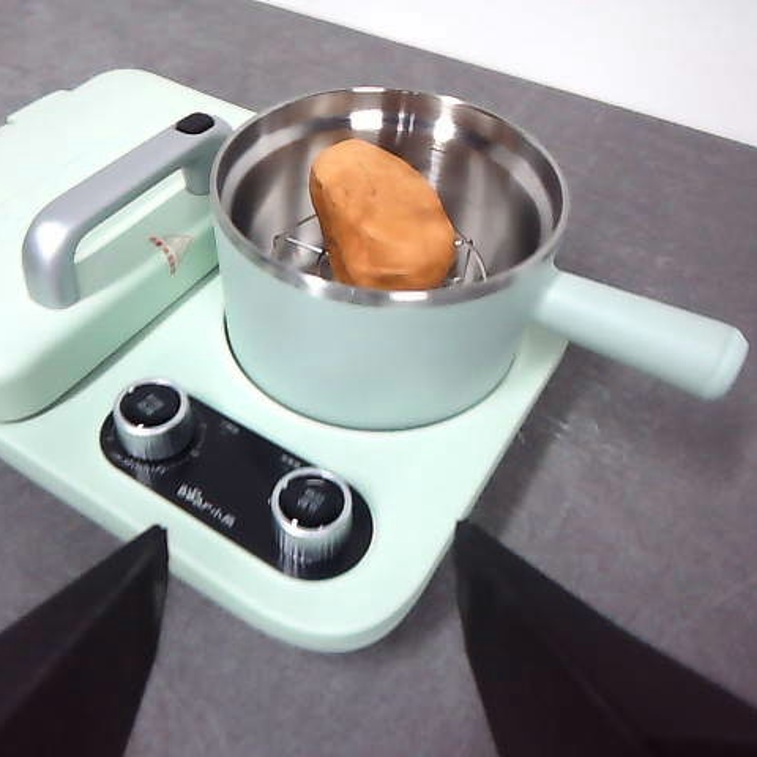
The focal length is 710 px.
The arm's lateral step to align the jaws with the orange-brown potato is 3 centimeters to the right.
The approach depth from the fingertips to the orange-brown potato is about 21 centimeters.
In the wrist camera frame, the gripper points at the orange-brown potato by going up.
